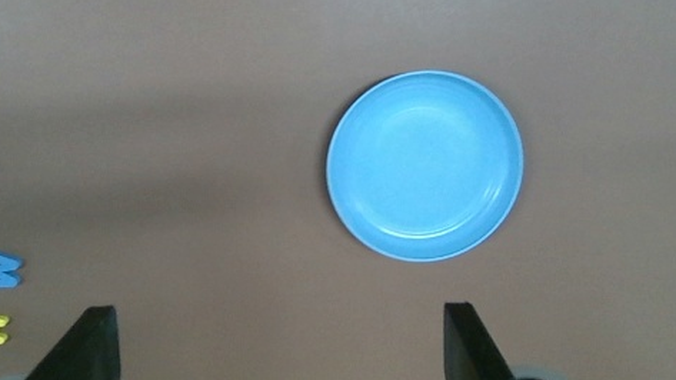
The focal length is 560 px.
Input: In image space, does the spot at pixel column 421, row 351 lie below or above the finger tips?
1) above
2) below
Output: 2
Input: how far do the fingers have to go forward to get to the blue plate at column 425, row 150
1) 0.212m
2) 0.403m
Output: 2
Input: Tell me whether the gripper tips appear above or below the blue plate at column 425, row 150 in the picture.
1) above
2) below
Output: 2
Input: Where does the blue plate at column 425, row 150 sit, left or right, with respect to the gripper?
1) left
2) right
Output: 2
